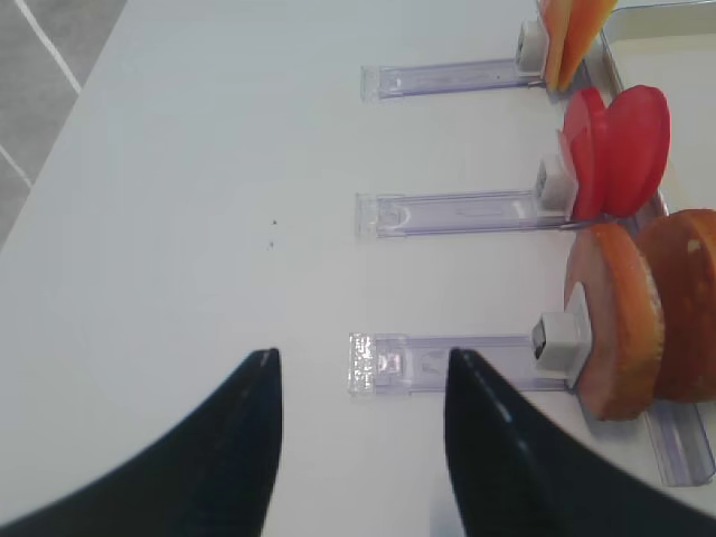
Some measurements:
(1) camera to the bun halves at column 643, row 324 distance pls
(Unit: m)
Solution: 0.229 metres
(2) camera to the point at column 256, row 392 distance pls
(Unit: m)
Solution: 0.095 metres
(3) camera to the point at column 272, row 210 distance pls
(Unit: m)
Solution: 0.417 metres
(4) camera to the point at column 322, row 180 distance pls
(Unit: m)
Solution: 0.428 metres
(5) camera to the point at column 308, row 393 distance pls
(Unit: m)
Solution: 0.330 metres
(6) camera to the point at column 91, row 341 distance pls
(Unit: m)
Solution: 0.372 metres
